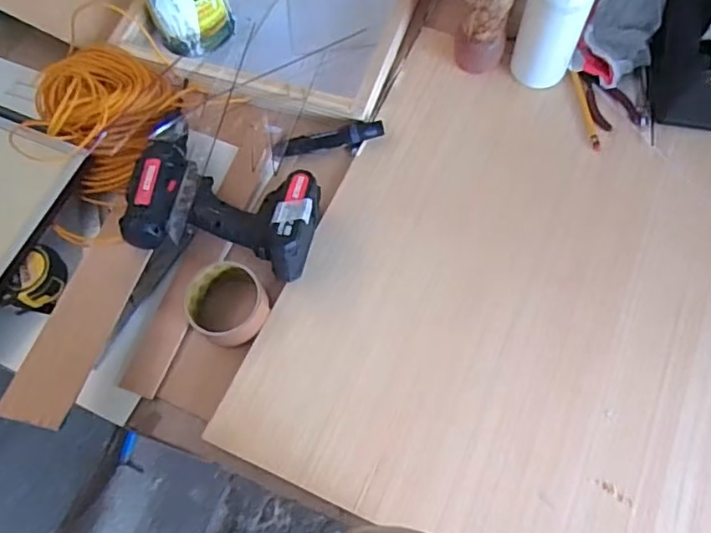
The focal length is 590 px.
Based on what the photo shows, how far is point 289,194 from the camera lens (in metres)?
0.615

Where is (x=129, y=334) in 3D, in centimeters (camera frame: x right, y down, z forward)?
(-25.0, 7.5, 65.3)

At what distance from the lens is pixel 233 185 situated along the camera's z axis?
2.326ft

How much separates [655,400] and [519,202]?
0.832 ft

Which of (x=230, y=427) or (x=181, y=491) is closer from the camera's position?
(x=230, y=427)

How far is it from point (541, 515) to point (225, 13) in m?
0.699

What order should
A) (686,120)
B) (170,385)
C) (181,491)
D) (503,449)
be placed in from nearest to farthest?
1. (503,449)
2. (170,385)
3. (686,120)
4. (181,491)

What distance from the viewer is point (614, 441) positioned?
1.851 feet

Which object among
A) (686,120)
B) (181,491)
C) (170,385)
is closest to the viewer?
(170,385)

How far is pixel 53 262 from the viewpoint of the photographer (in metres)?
0.669

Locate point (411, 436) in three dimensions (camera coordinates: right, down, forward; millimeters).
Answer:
(54, 166, 577)

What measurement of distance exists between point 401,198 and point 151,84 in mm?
345

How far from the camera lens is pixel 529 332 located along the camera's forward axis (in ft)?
2.019

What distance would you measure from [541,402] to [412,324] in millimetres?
149

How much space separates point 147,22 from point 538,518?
759 mm

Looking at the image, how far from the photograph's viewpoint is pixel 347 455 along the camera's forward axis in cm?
56.9

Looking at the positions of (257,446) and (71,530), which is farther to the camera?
(71,530)

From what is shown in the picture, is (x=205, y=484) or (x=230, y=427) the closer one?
(x=230, y=427)

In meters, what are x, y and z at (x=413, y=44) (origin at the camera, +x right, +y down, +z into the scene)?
(0.077, -0.295, 0.786)

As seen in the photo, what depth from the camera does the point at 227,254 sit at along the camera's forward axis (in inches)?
26.96

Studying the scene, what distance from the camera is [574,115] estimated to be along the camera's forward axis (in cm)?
72.1

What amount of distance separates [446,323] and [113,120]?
0.448 m

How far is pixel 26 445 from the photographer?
4.591 feet
